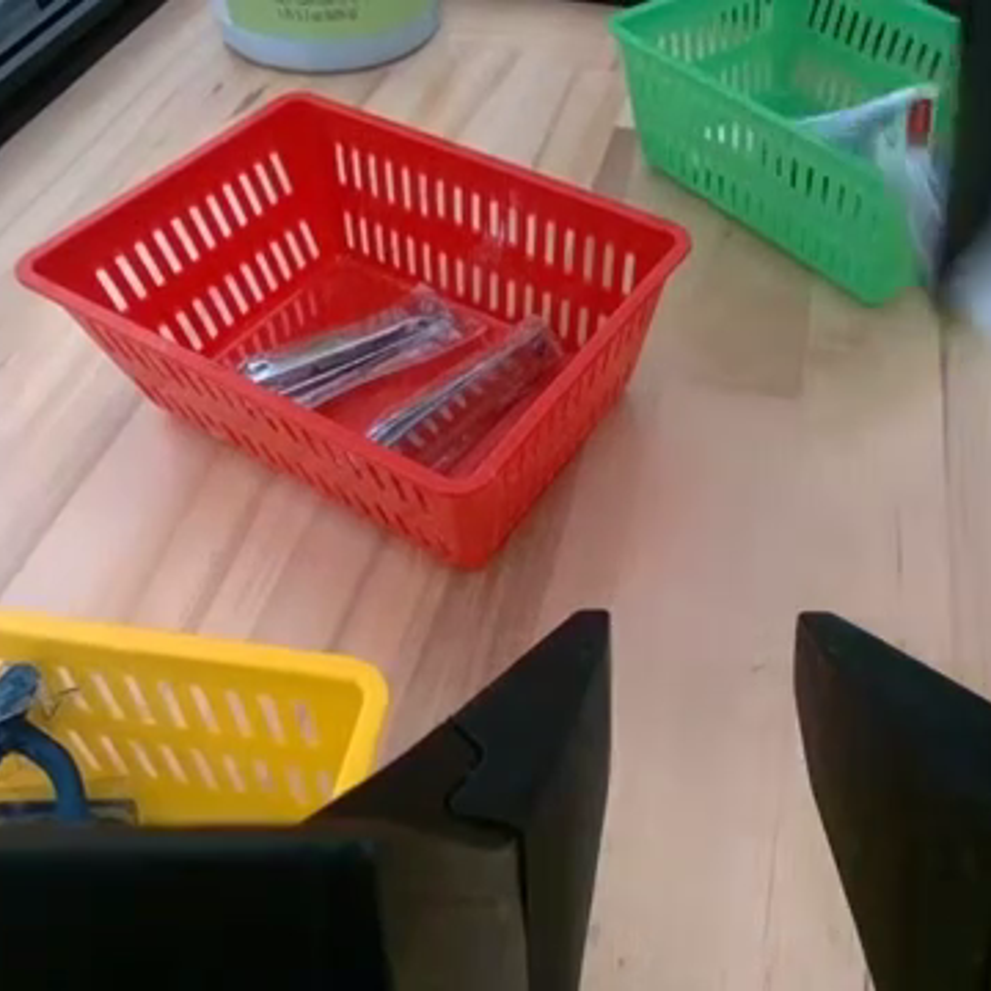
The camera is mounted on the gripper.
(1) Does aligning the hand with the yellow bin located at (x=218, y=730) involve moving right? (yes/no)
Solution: No.
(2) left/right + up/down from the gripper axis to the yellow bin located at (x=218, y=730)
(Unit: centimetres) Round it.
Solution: Left 10 centimetres and down 5 centimetres.
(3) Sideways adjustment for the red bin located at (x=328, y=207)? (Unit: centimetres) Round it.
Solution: Left 11 centimetres.
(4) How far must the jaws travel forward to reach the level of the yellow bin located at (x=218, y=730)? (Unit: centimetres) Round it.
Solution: 6 centimetres.
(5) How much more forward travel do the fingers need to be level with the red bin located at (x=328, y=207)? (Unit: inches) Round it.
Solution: 9 inches.
